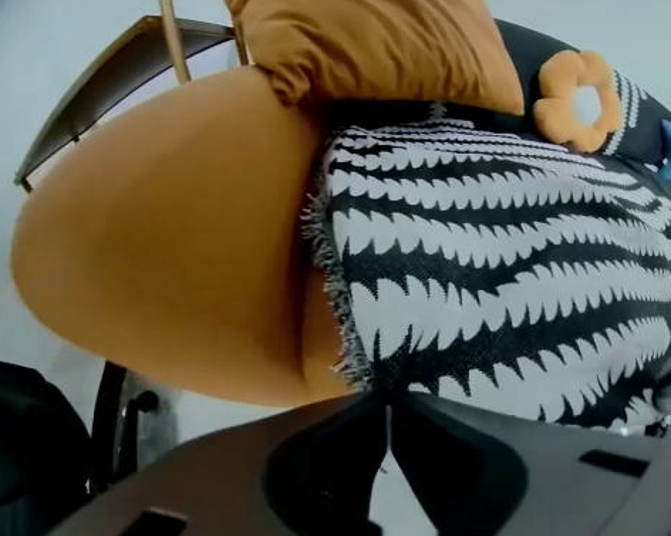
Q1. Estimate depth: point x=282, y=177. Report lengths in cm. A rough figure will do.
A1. Depth: 19 centimeters.

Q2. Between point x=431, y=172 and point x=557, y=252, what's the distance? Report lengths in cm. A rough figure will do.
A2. Just about 16 centimeters.

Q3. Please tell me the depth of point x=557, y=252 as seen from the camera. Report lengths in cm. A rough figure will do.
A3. It's roughly 14 centimeters from the lens.

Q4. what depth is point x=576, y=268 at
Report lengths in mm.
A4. I'd estimate 130 millimeters.

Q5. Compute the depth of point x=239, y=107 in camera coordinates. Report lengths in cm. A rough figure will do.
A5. I'd estimate 14 centimeters.

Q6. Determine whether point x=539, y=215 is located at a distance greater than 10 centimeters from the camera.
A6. yep

